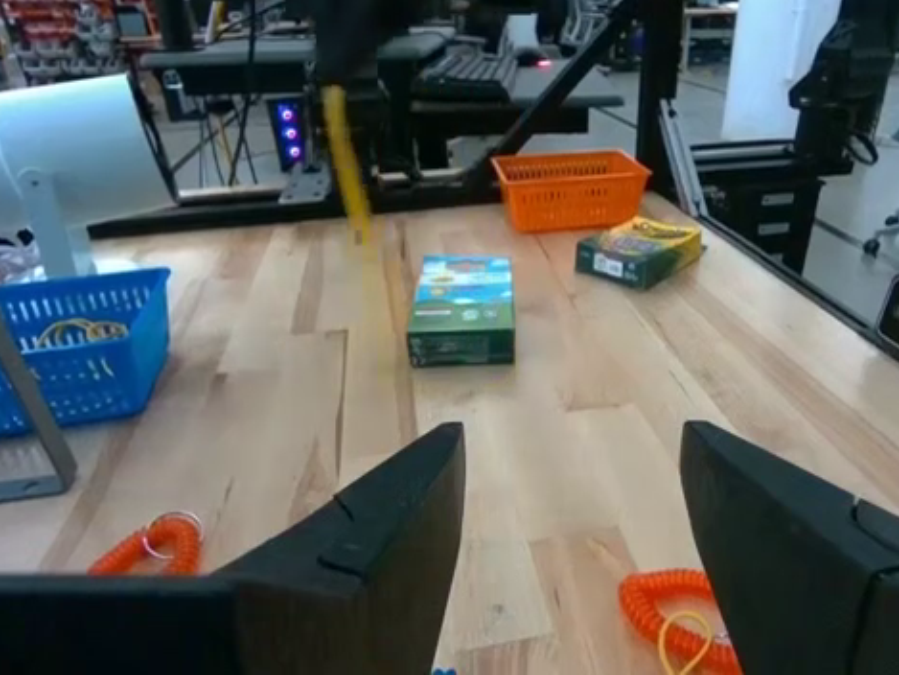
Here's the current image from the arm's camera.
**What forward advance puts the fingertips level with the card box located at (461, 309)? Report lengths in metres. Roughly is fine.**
Approximately 0.32 metres.

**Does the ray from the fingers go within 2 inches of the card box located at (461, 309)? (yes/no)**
No.

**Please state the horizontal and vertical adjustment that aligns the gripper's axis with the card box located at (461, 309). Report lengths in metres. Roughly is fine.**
0.05 metres to the left / 0.08 metres down.

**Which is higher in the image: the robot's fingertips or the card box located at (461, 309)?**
The card box located at (461, 309).

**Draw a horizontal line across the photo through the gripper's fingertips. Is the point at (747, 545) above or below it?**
Below.

